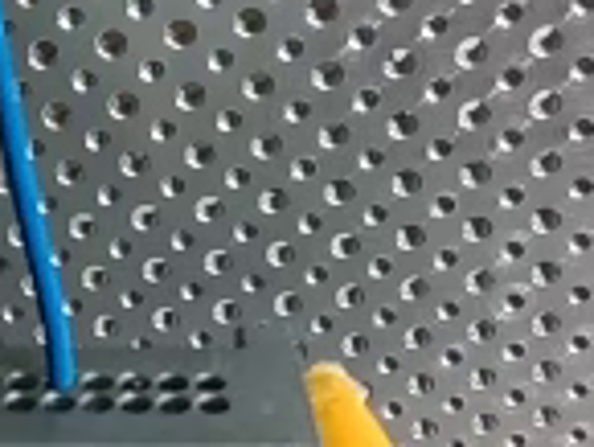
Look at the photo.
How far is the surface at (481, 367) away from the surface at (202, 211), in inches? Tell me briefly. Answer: approx 4.4 inches
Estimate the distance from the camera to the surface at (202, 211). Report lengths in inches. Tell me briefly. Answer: Roughly 15.3 inches.
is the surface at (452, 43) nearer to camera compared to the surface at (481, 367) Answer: Yep
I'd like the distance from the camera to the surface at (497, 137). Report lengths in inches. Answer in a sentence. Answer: That's 15.0 inches.
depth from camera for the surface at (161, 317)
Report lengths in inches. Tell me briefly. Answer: Estimated at 16.2 inches.
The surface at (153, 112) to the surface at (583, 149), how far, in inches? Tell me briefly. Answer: Somewhere around 5.0 inches.
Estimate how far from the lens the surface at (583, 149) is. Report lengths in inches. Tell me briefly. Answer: Around 15.2 inches.
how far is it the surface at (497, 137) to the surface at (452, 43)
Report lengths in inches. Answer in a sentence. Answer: They're about 1.4 inches apart.
